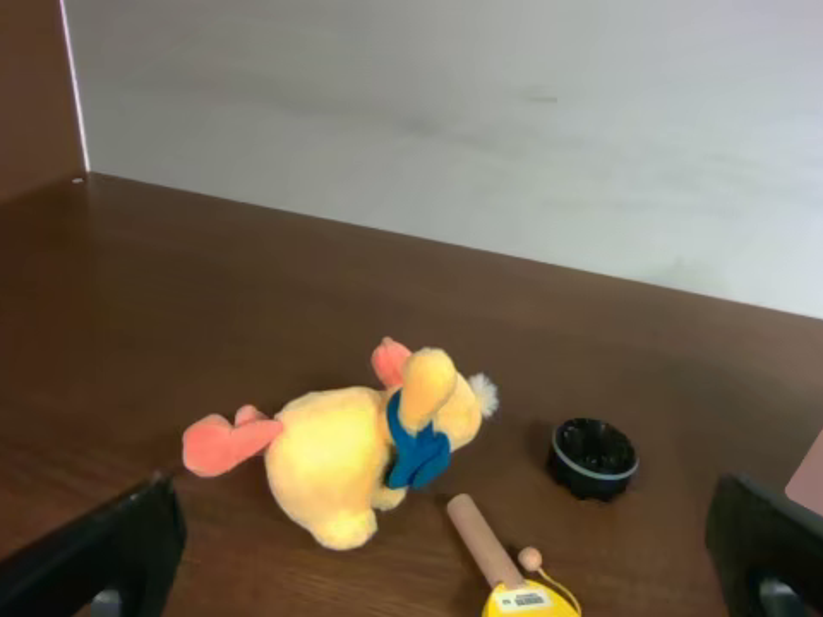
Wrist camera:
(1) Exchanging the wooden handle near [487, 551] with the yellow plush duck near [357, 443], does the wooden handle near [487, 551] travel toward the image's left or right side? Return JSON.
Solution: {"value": "left"}
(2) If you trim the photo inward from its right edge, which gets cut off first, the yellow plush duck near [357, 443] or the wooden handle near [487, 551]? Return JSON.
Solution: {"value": "the wooden handle"}
